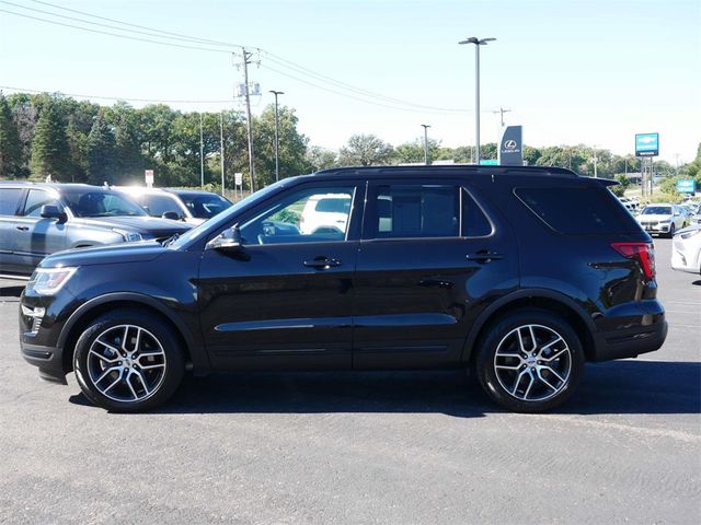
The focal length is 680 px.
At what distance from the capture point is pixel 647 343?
531cm

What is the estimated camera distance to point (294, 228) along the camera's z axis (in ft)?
17.3

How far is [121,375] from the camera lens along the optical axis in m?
5.16

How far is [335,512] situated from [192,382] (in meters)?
2.92

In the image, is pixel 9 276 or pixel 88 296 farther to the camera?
pixel 9 276

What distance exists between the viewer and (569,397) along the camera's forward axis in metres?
5.22

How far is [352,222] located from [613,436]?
2.42m

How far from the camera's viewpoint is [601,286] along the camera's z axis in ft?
17.0

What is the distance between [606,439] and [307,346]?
2.20m

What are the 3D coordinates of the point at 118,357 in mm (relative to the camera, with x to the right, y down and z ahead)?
(-1768, 723, 5164)

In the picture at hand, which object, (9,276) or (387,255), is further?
(9,276)

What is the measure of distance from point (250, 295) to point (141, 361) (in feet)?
3.25

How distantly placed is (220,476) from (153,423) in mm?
1152

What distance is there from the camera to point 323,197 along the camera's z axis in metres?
5.41

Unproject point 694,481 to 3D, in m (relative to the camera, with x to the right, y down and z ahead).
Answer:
(2.01, 1.28, 3.94)

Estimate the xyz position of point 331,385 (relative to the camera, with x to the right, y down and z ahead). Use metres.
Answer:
(-0.17, 1.09, 5.99)

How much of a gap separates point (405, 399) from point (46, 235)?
7.33m

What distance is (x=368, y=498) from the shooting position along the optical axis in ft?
12.2

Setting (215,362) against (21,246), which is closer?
(215,362)

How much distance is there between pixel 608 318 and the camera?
17.1ft

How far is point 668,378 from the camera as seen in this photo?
20.2ft

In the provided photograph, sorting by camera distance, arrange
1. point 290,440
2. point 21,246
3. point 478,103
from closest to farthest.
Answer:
point 290,440 < point 21,246 < point 478,103

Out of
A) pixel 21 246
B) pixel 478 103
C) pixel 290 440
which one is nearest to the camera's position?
pixel 290 440
